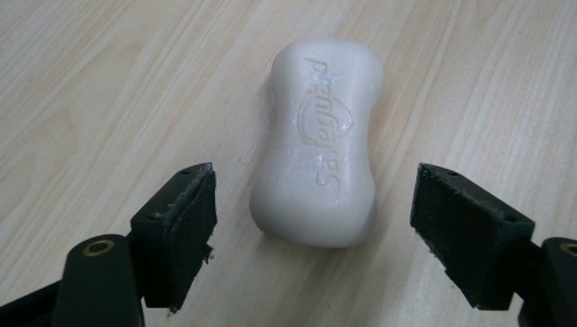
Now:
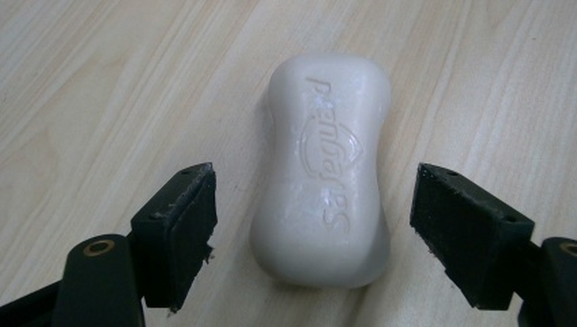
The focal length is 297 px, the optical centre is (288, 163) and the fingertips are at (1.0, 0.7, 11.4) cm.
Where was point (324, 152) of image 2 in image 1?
[319, 122]
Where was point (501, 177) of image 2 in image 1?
[484, 156]
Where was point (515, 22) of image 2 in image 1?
[502, 17]
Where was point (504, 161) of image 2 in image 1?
[488, 140]
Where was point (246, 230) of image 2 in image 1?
[247, 199]
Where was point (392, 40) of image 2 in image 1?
[388, 31]
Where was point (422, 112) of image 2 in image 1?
[413, 97]
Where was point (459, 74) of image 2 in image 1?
[449, 63]
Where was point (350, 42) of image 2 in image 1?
[349, 33]
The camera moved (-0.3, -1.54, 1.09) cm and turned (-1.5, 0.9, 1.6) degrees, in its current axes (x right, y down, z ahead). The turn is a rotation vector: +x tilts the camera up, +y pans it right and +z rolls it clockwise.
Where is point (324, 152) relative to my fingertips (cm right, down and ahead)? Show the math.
Same point in image 1: (319, 122)
Lens distortion: small
Without the rotation = (319, 122) rotated by (1.5, -0.9, -1.6) degrees = (313, 113)
Parallax in y = 113 - 152 = -39 px
Pixels from centre = 113 - 163 = -50 px
Depth = (focal length * move down - pixels from centre * move ahead) / parallax = (297 * (-1.54) - (-50) * 1.09) / (-39) = (-457.38 - (-54.5)) / (-39) = -402.88 / (-39) = 10.3 cm
Right of the camera = (x - centre x) * depth / focal length = (324 - 288) * 10.3 / 297 = 1.2 cm
Down from the camera = (y - centre y) * depth / focal length = (152 - 163) * 10.3 / 297 = -0.4 cm
From the fingertips = (right, down, depth) - fingertips = (1.2, -0.4, 10.3) - (1.0, 0.7, 11.4) = (0.2, -1.1, -1.1) cm
Between the fingers? maybe
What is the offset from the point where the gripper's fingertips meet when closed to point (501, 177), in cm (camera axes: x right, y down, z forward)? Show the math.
Same point in image 1: (484, 156)
Lens distortion: small
Without the rotation = (484, 156) rotated by (1.5, -0.9, -1.6) degrees = (477, 143)
Parallax in y = 143 - 177 = -34 px
Pixels from centre = 143 - 163 = -20 px
Depth = (focal length * move down - pixels from centre * move ahead) / parallax = (297 * (-1.54) - (-20) * 1.09) / (-34) = (-457.38 - (-21.8)) / (-34) = -435.58 / (-34) = 12.8 cm
Right of the camera = (x - centre x) * depth / focal length = (501 - 288) * 12.8 / 297 = 9.2 cm
Down from the camera = (y - centre y) * depth / focal length = (177 - 163) * 12.8 / 297 = 0.6 cm
From the fingertips = (right, down, depth) - fingertips = (9.2, 0.6, 12.8) - (1.0, 0.7, 11.4) = (8.2, -0.1, 1.4) cm
Between the fingers? no
